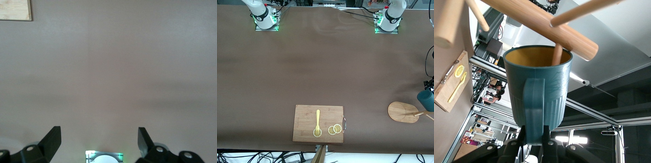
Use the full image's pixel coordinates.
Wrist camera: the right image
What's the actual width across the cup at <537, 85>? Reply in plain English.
A grasp on the cup at <537, 85> requires a jaw opening of about 0.060 m.
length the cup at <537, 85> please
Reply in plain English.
Judging from the image, the cup at <537, 85> is about 0.121 m long.
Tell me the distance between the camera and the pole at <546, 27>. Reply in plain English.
The pole at <546, 27> lies at roughly 0.144 m from the camera.
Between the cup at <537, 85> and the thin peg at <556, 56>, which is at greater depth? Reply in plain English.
Comparing the cup at <537, 85> with the thin peg at <556, 56>, the object at greater depth is the thin peg.
